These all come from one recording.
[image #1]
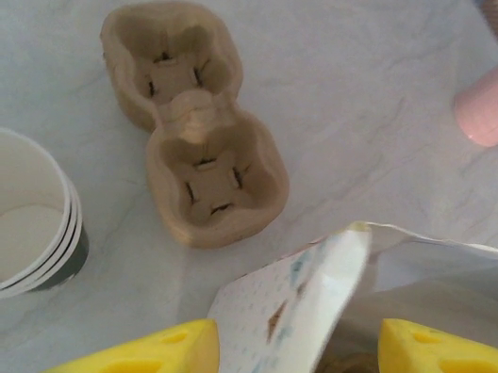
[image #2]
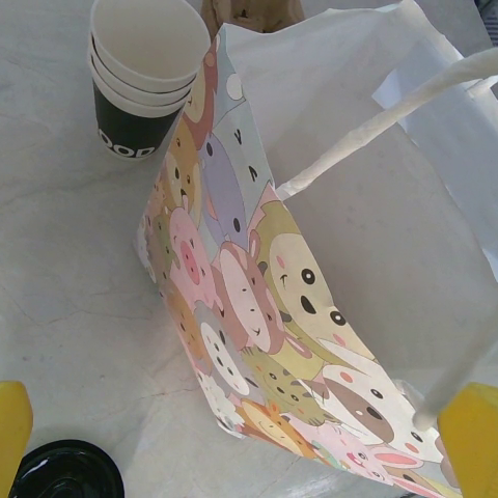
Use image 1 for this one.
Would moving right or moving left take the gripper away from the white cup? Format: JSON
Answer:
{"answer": "right"}
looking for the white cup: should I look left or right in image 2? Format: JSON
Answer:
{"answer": "left"}
